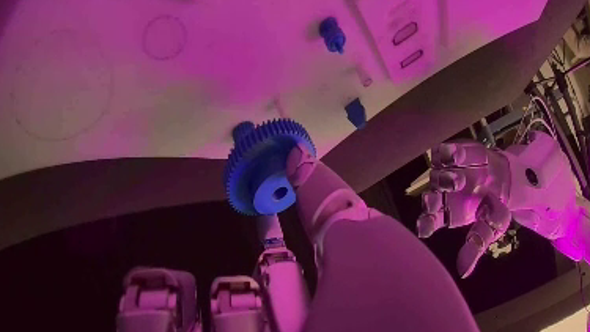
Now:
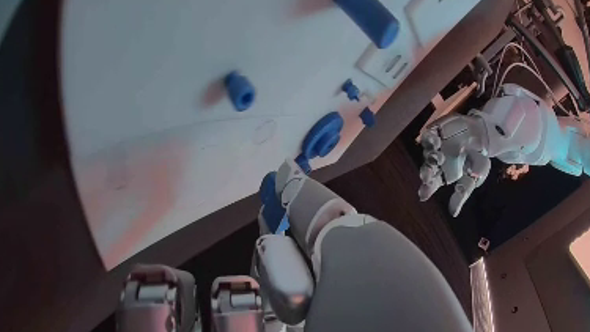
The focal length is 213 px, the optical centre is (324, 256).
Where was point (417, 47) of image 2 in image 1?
[440, 38]
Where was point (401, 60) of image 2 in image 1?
[417, 39]
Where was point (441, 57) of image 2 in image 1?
[458, 86]
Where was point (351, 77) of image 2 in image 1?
[339, 19]
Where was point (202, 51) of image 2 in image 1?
out of view
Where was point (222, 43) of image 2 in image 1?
out of view
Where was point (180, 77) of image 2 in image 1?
out of view
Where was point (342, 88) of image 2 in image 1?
[321, 30]
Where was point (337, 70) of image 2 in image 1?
out of view
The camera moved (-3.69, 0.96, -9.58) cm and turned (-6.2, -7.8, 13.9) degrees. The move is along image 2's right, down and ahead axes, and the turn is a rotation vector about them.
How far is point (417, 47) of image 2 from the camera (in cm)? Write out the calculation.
In image 1: (440, 38)
Lens distortion: too large to triangulate
Depth: about 20.2 cm
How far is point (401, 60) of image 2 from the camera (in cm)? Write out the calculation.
In image 1: (417, 39)
Lens distortion: too large to triangulate
Depth: about 20.4 cm
